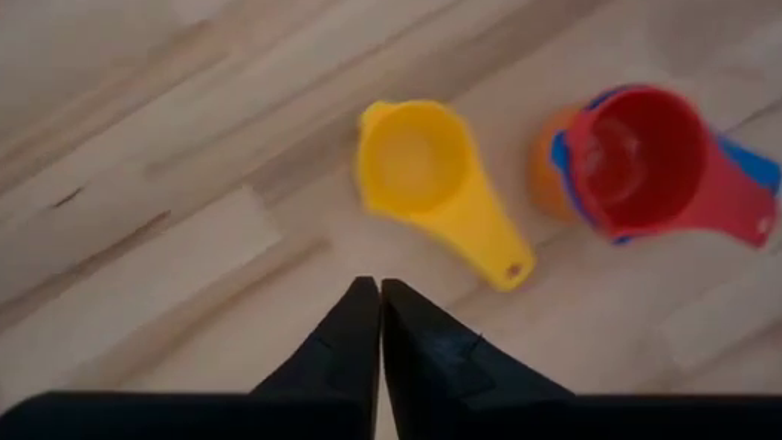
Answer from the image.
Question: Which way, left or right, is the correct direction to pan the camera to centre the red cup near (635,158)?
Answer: Right.

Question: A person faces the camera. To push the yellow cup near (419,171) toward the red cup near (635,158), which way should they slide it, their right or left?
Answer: Left.

